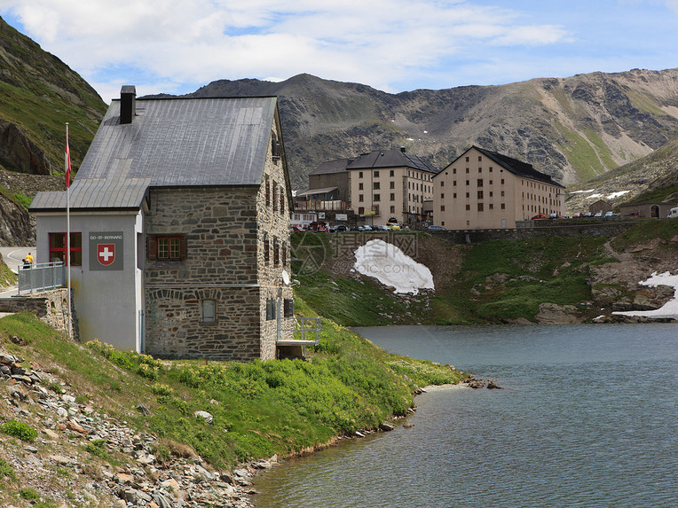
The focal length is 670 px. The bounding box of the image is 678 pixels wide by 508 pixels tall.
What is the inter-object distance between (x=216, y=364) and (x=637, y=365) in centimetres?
4045

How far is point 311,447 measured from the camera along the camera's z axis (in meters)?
30.3

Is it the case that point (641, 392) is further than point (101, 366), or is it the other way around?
point (641, 392)

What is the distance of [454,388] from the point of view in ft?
161

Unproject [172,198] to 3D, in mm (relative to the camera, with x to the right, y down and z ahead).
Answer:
(-9034, -3036, 36480)

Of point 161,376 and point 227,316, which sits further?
point 227,316

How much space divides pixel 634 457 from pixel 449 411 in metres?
12.3

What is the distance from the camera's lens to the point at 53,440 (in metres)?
19.8

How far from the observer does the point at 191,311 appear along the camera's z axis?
3612 cm

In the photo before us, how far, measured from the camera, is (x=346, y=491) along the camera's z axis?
2486 centimetres

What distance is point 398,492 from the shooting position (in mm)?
24924

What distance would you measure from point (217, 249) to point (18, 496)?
68.5ft

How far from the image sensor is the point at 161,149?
38.7 m

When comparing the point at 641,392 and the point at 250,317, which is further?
the point at 641,392

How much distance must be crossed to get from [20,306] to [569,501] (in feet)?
75.5

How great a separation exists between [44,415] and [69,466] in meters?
2.59

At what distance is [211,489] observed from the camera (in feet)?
74.6

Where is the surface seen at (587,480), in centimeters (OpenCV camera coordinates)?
(991, 905, 2661)

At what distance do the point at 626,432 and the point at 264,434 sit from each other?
19004 mm

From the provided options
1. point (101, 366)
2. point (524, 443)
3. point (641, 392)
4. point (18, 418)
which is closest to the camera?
point (18, 418)

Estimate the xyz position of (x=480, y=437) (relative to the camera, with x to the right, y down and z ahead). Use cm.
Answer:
(710, 921, 3346)

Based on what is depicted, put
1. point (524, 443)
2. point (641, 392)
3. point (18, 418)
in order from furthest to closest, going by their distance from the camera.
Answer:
point (641, 392), point (524, 443), point (18, 418)

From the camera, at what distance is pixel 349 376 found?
1536 inches
